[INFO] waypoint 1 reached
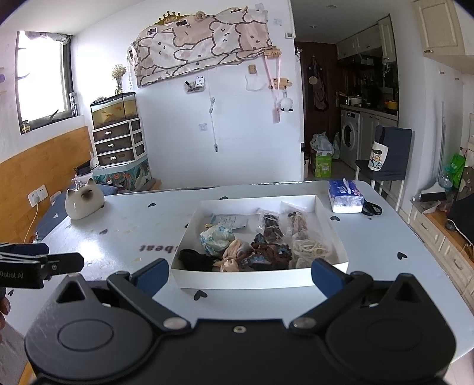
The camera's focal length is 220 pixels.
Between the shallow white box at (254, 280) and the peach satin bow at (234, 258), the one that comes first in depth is the shallow white box.
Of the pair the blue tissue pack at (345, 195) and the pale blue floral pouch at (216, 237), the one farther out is the blue tissue pack.
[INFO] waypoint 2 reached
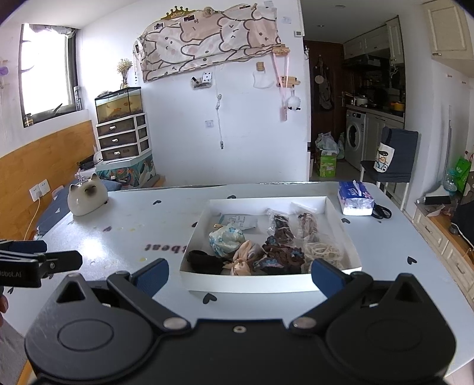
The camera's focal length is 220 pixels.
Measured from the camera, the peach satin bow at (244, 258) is 0.40 metres away.
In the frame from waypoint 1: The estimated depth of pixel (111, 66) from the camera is 1.21 metres.
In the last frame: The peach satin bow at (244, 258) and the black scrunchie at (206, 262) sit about 0.07 metres from each other.
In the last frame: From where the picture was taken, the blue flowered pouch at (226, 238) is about 0.44 metres away.
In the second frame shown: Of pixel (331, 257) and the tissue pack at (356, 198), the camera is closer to pixel (331, 257).
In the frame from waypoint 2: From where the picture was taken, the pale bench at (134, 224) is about 0.59 metres away.
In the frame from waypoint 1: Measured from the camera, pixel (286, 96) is 1.29 metres away.
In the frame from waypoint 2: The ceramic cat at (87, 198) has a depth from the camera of 0.66 metres.
